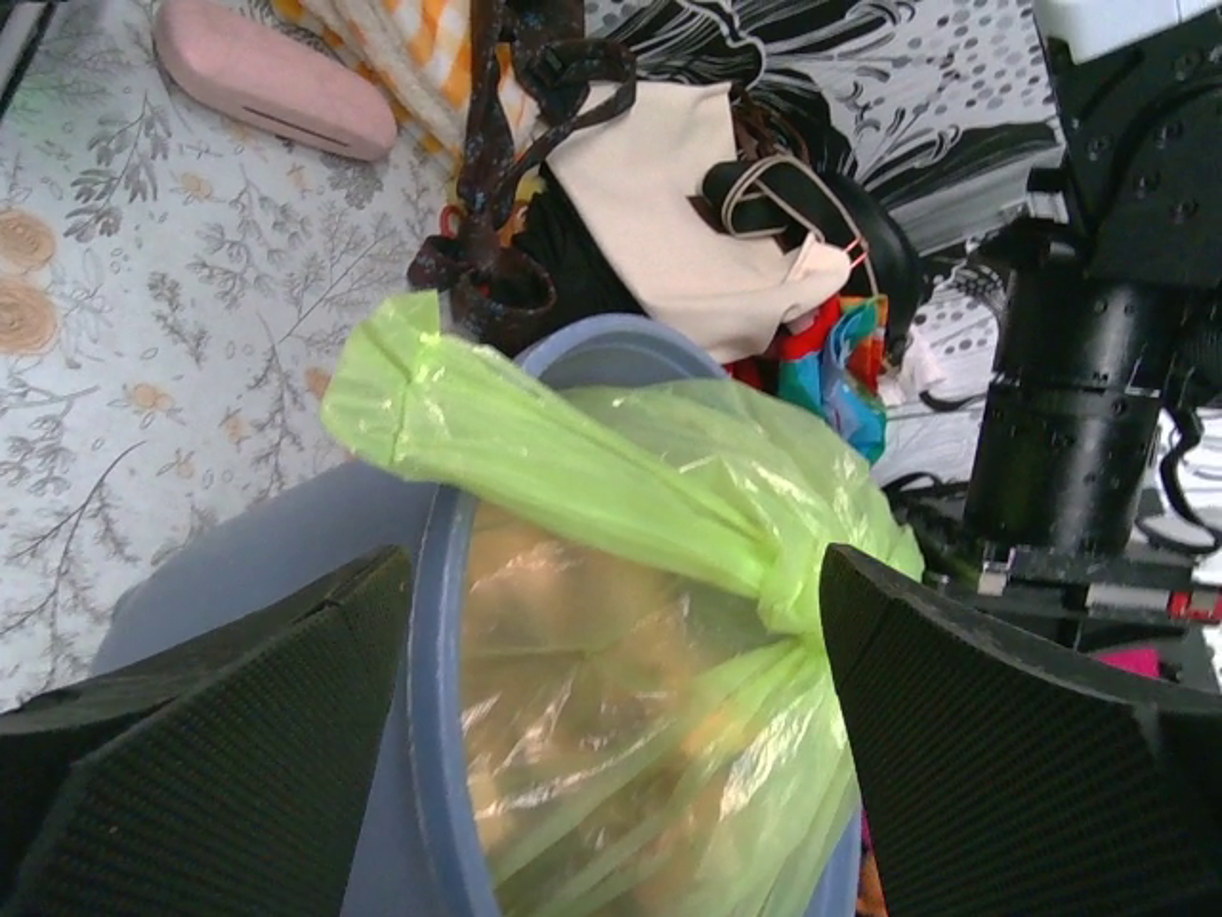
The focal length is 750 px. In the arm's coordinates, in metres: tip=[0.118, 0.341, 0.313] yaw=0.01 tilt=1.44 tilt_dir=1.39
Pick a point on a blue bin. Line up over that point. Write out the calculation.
Blue bin: pixel (409, 870)
Where the gripper would land: (30, 708)
Offset right in the image ≈ 0.013 m
Offset up in the image ≈ -0.057 m
Image right, in the arm's axes = (cos(yaw), sin(yaw)) = (cos(0.01), sin(0.01)) = (1.000, 0.010)
Image up, in the arm's axes = (-sin(yaw), cos(yaw)) = (-0.010, 1.000)
Move = offset right × image right + offset up × image up = 0.013 × (1.000, 0.010) + (-0.057) × (-0.010, 1.000) = (0.014, -0.057) m
Target = tip + move = (0.118, 0.341) + (0.014, -0.057) = (0.132, 0.284) m
Distance to move = √(0.014² + (-0.057)²) = 0.059 m
Already lined up (within 0.02 m)? 0.059 ≥ 0.02, so no
